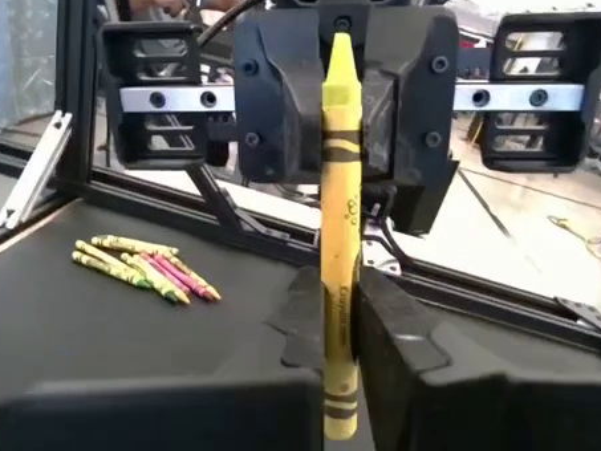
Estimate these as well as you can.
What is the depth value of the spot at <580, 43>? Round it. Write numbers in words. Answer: fifteen centimetres
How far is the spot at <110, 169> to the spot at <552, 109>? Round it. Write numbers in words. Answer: fifty-eight centimetres
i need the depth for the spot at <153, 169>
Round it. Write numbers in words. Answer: eighteen centimetres
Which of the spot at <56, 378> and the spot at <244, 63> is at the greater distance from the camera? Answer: the spot at <56, 378>
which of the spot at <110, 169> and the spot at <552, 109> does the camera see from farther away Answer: the spot at <110, 169>
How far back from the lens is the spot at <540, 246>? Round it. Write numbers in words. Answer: three hundred thirty-four centimetres
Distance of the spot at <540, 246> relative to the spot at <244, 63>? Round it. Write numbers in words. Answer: three hundred seventy-two centimetres
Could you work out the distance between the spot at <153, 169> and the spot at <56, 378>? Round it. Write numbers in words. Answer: twenty-three centimetres
